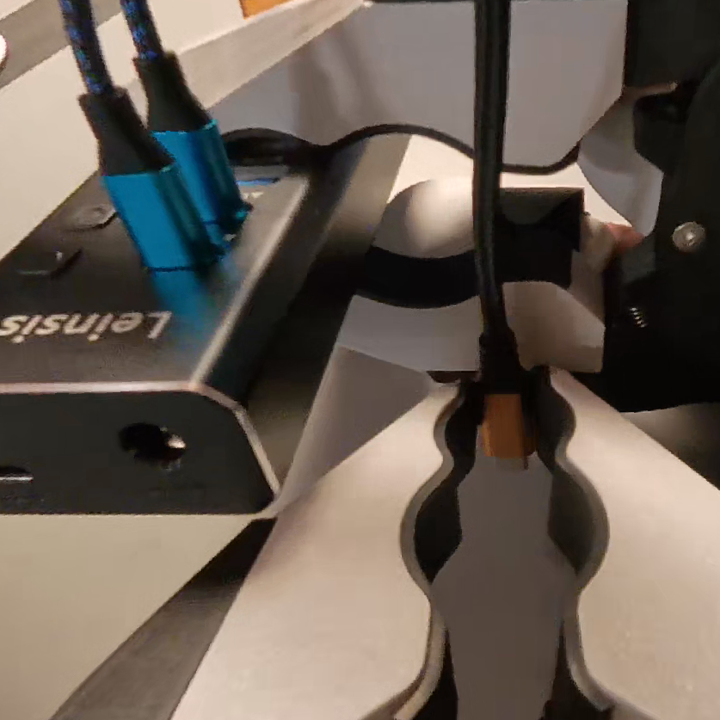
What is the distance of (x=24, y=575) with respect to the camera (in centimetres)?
20.1

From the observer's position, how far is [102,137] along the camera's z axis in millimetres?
100

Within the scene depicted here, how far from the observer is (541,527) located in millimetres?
172

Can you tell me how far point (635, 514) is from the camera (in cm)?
8.6

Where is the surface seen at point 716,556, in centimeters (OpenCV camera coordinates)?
(4.5, 2.5, 7.7)

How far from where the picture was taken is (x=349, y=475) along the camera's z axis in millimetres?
103

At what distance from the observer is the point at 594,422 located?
108 mm

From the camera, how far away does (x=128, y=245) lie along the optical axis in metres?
0.118

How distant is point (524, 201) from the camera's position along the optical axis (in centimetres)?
15.6

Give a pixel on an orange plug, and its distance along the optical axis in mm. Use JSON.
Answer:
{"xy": [502, 428], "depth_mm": 132}
